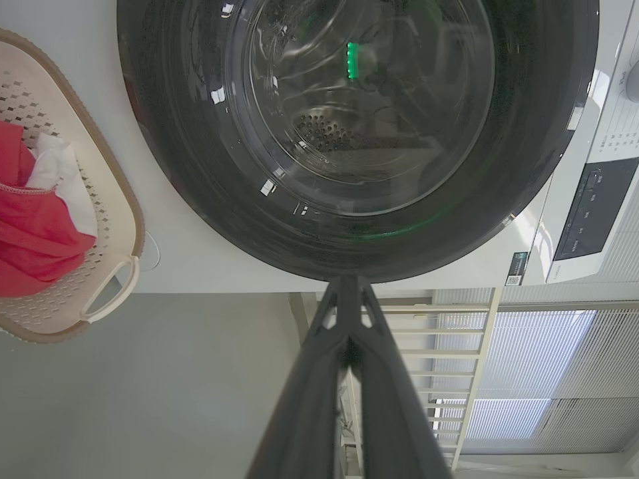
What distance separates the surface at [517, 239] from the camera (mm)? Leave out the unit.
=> 461
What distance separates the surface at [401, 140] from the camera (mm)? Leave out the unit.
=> 421
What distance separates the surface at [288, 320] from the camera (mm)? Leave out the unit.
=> 1733
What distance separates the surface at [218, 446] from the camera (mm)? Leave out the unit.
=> 976
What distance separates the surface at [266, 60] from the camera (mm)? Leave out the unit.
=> 416
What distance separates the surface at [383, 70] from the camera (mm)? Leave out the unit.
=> 397
